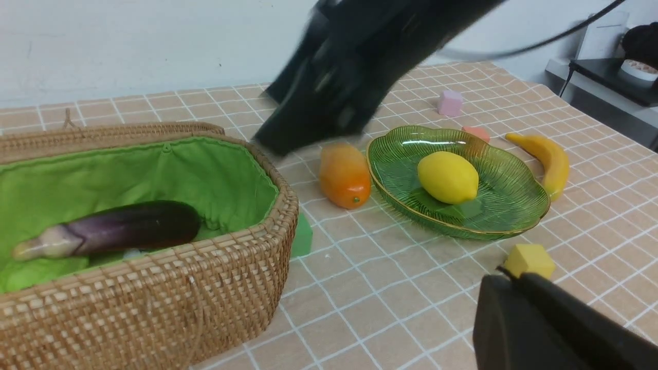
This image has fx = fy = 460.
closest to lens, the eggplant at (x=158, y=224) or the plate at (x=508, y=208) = eggplant
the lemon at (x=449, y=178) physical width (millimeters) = 81
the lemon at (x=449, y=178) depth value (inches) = 24.7
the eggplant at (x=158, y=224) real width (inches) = 1.4
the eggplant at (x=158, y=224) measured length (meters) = 0.146
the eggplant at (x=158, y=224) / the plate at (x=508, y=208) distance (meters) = 0.456
